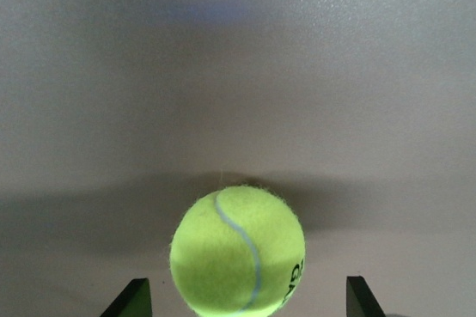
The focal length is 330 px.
Q1. Determine the lateral and vertical displacement of the end effector required to align it with the tennis ball in the tool frame.
A1. Move 0.004 m left and 0.024 m up to align with the tennis ball.

Q2. How far does the tennis ball lie from the point of view of this shot?
A2. It's about 0.141 m away.

